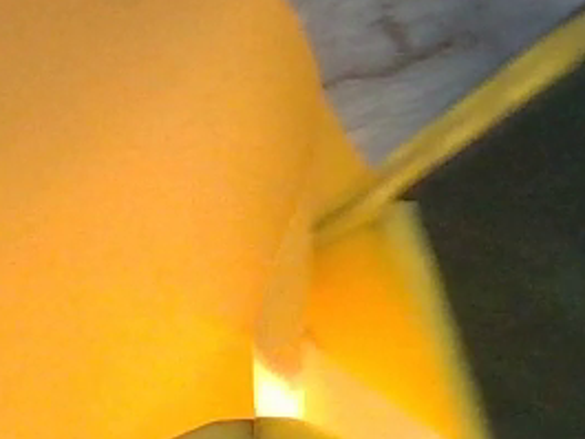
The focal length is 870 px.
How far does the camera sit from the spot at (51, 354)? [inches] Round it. 5 in
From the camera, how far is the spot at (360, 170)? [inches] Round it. 6 in
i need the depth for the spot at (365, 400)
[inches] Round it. 6 in
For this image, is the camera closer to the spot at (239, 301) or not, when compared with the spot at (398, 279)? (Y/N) N
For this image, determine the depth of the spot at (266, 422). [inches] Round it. 4 in
